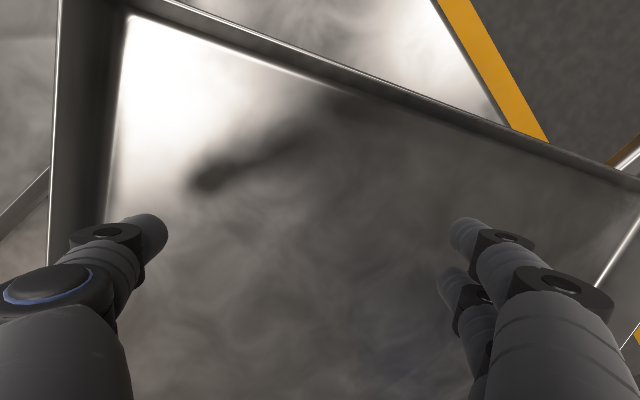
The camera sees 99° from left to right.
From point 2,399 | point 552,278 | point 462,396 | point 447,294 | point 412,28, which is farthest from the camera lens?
point 462,396

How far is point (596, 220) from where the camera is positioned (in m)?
0.258

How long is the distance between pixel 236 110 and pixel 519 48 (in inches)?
49.42

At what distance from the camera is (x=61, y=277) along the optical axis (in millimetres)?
76

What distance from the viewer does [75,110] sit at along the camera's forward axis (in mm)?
145

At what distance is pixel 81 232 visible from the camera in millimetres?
114

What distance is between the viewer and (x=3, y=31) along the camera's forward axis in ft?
0.716

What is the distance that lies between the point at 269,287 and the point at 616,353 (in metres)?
0.204

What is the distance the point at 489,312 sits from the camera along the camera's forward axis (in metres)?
0.117

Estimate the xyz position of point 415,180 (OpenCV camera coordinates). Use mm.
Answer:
(75, -15, 218)

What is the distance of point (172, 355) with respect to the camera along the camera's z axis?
236 mm

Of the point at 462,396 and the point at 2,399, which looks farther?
the point at 462,396

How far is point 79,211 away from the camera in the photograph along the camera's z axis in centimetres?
17.0

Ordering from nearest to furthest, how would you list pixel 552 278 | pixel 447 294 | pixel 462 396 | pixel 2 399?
pixel 2 399
pixel 552 278
pixel 447 294
pixel 462 396

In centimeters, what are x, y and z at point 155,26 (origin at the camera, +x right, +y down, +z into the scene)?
(-9.7, -10.2, 16.3)

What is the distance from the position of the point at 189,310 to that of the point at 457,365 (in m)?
0.274

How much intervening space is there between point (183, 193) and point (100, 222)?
0.060 metres

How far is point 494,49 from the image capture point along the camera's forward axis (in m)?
1.013

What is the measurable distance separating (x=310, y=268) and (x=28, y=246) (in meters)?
0.280

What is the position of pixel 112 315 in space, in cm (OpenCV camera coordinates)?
(-6.5, 3.6, 8.7)

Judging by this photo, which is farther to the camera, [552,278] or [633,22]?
[633,22]

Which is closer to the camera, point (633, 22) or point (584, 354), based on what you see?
point (584, 354)

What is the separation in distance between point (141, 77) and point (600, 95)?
1.540 meters
